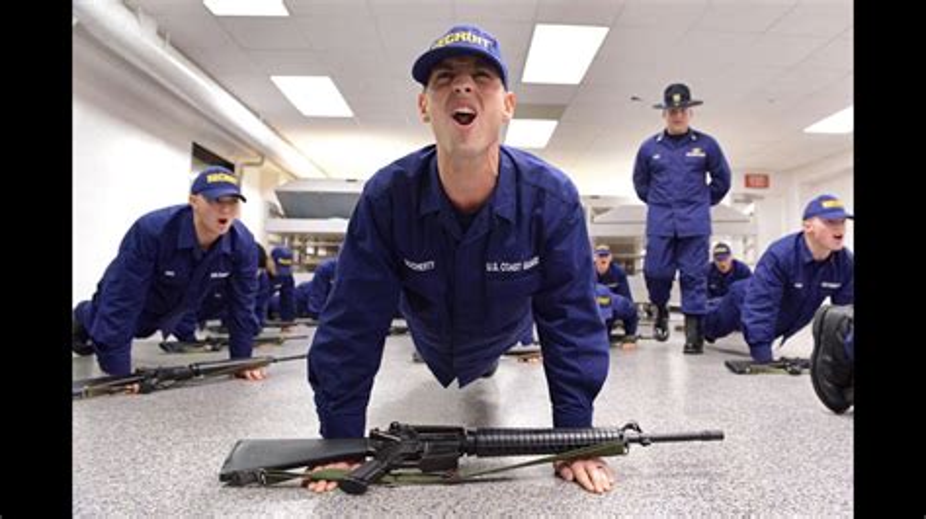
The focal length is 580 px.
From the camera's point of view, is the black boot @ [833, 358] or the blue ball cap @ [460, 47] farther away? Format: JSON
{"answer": "black boot"}
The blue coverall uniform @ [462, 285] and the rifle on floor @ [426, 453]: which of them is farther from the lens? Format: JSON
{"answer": "blue coverall uniform"}
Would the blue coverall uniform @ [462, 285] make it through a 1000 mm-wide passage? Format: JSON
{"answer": true}
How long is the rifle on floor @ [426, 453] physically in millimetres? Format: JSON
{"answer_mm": 963}
